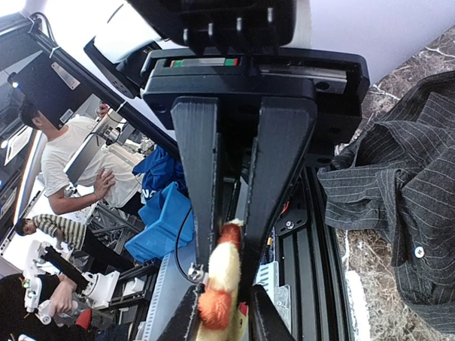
[INFO] the garment at 401,182 offset from gripper (L/R): right by 18.2 cm
[INFO] remaining fingertip advance to the garment at 401,182: 13.5 cm
